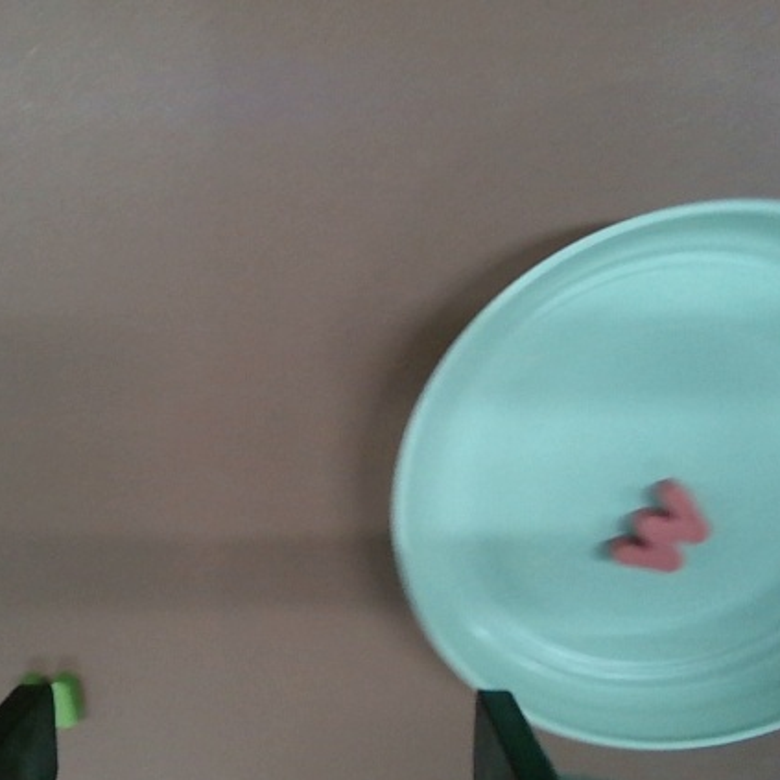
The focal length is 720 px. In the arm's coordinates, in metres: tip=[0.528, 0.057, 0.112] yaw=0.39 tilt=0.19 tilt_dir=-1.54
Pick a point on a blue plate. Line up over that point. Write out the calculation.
Blue plate: pixel (712, 345)
Where the gripper would land: (307, 511)
Gap right in the picture ≈ 0.140 m
Gap up in the picture ≈ 0.066 m
Picture right, in the arm's axes = (cos(yaw), sin(yaw)) = (cos(0.39), sin(0.39)) = (0.925, 0.380)
Picture up, in the arm's axes = (-sin(yaw), cos(yaw)) = (-0.380, 0.925)
Move = gap right × picture right + gap up × picture up = 0.140 × (0.925, 0.380) + 0.066 × (-0.380, 0.925) = (0.104, 0.114) m
Target = tip + move = (0.528, 0.057) + (0.104, 0.114) = (0.632, 0.171) m
Length of the move = √(0.104² + 0.114²) = 0.154 m
Lined up before the move (within 0.02 m)? 0.154 ≥ 0.02, so no
